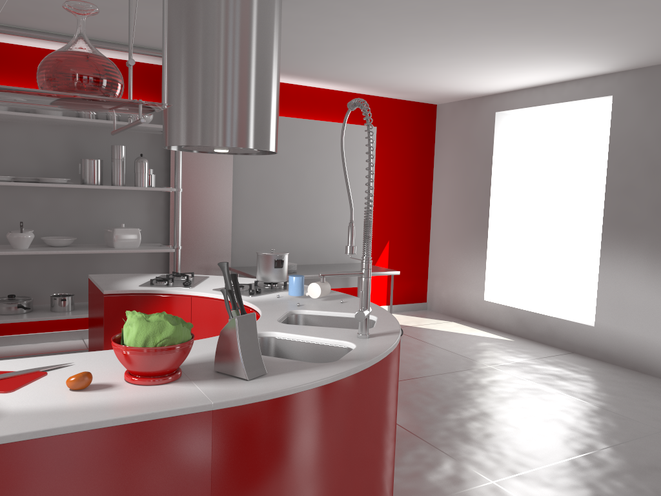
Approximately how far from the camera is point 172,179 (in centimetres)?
526

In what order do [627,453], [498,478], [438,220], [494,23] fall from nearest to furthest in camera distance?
[498,478], [627,453], [494,23], [438,220]

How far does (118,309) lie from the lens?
3.05 metres

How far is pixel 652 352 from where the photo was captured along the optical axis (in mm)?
4829

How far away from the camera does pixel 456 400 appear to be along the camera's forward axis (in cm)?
407

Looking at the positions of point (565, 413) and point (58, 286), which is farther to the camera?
point (58, 286)

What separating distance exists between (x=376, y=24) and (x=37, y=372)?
3187mm

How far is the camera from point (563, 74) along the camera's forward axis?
5.25 meters

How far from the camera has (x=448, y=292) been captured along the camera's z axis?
7034 millimetres

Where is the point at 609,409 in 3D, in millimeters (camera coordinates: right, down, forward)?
(1959, 1130, 4016)

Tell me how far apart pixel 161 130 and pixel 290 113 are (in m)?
1.73

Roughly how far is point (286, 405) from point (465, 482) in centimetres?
170

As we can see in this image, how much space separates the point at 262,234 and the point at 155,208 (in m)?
1.09

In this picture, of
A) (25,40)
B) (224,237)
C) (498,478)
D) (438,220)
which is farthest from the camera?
(438,220)

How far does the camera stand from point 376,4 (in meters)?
3.52

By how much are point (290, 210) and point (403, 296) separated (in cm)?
206

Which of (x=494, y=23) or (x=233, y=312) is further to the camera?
(x=494, y=23)

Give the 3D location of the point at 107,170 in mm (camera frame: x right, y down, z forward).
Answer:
(-1964, -685, 5041)

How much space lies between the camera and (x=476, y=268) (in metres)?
6.62

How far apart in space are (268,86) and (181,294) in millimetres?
1212

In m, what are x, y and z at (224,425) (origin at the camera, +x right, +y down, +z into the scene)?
(-0.28, 0.46, 1.49)

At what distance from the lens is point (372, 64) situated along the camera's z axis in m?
5.12

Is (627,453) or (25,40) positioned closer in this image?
(627,453)
